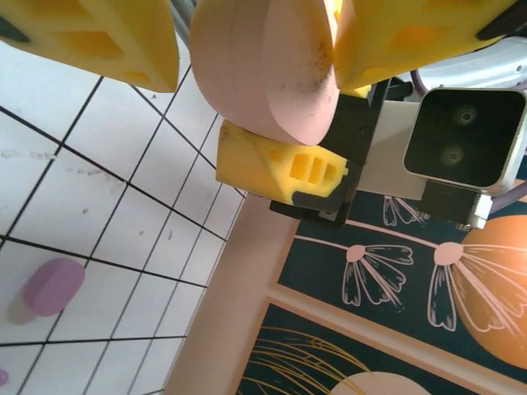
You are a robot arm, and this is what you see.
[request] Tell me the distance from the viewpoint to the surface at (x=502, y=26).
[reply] 6.0cm
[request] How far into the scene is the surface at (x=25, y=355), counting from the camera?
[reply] 34.4cm
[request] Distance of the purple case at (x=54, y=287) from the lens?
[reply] 32.7cm
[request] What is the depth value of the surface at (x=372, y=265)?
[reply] 65.1cm
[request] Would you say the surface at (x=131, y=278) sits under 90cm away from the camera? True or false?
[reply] true
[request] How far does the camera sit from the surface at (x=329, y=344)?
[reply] 62.6cm
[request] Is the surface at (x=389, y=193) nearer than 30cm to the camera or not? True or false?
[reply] true
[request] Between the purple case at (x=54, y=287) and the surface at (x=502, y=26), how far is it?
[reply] 39.1cm
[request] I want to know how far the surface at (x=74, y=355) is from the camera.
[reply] 40.0cm
